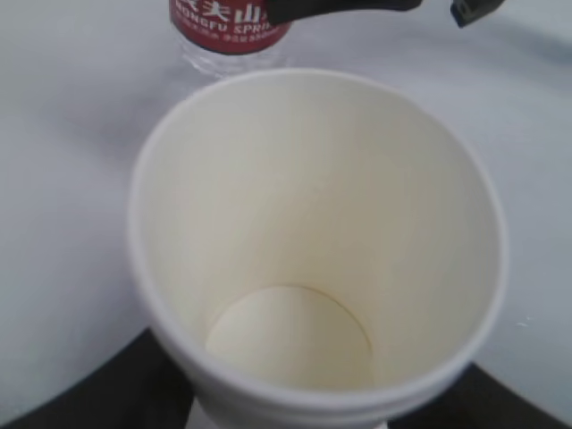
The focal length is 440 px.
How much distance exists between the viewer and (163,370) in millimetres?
81

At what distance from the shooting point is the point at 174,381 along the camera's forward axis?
0.265ft

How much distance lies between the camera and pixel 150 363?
82 millimetres

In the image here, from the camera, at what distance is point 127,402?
7.1cm

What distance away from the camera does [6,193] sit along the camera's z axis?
0.200 meters

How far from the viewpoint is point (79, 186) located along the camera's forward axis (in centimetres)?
21.1

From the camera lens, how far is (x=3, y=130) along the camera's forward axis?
0.222 meters

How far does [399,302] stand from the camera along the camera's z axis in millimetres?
113

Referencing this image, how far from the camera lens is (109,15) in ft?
0.990
